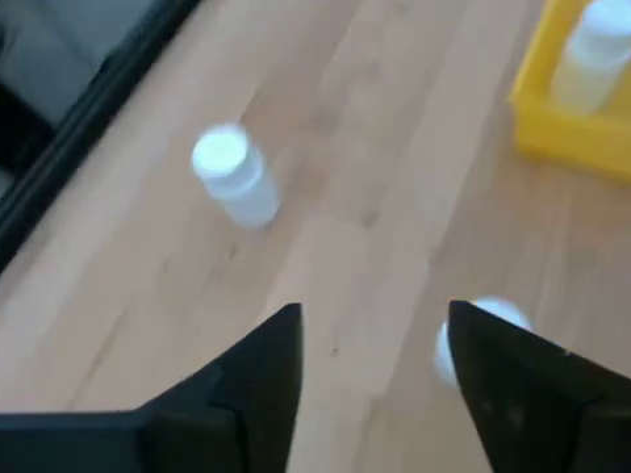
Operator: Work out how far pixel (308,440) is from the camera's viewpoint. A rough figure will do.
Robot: 251 millimetres
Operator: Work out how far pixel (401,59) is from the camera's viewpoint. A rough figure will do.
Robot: 358 millimetres
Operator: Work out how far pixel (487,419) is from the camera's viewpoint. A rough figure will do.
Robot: 83 millimetres
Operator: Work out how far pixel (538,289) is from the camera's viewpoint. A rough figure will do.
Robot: 262 millimetres
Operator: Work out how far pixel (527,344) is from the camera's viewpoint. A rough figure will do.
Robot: 76 millimetres
